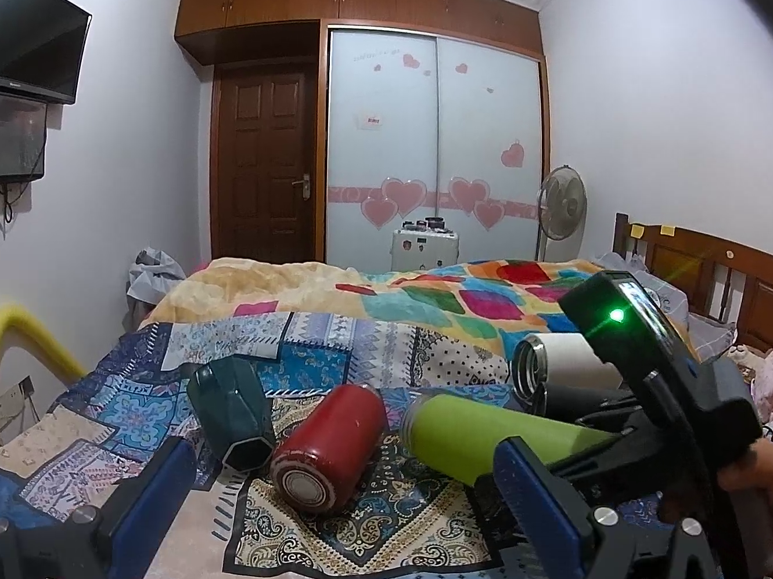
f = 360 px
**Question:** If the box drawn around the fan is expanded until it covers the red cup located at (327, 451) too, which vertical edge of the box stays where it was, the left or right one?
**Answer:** right

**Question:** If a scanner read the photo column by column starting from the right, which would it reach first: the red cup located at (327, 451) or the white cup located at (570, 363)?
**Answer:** the white cup

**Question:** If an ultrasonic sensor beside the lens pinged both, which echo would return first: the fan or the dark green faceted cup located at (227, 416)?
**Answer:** the dark green faceted cup

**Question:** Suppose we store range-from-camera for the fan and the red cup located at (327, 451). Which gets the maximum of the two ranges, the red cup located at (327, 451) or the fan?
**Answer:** the fan

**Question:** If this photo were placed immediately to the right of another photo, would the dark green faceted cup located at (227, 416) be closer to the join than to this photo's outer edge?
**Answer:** yes

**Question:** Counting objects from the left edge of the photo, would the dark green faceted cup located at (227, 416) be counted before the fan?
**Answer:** yes

